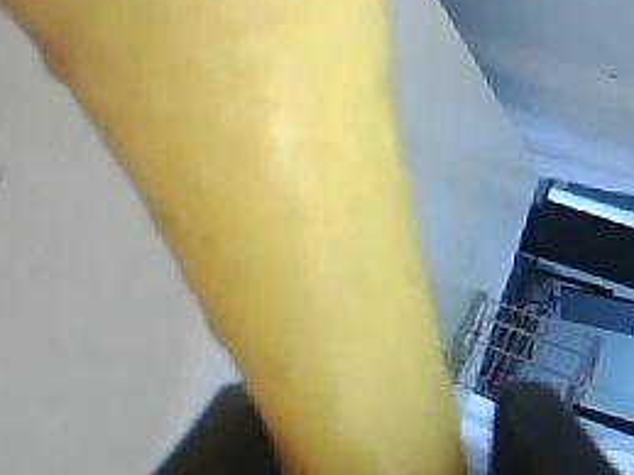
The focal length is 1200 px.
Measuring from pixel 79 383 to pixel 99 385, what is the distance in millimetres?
27

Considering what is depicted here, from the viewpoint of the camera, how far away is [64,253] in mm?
662

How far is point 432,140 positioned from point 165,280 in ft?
1.895

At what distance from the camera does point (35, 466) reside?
70.3cm

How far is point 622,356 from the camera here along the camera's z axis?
15.478 ft

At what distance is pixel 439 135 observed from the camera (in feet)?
4.366

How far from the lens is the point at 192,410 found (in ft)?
2.983

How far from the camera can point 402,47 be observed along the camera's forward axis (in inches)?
42.96

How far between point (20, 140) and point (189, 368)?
0.333 m

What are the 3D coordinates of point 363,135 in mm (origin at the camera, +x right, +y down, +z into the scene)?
(4, -9, 102)

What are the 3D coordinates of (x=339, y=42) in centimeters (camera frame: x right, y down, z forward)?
(0.2, -1.6, 9.9)

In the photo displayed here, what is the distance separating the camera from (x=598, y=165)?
6.684ft

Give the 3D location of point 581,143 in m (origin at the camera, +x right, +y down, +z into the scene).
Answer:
(0.427, -0.152, 1.917)

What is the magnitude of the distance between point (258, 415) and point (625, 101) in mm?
1568

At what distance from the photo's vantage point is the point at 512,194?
196.6cm

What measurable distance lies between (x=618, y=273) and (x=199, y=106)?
4.585 m

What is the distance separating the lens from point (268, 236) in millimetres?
101

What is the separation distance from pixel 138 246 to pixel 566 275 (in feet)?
13.491
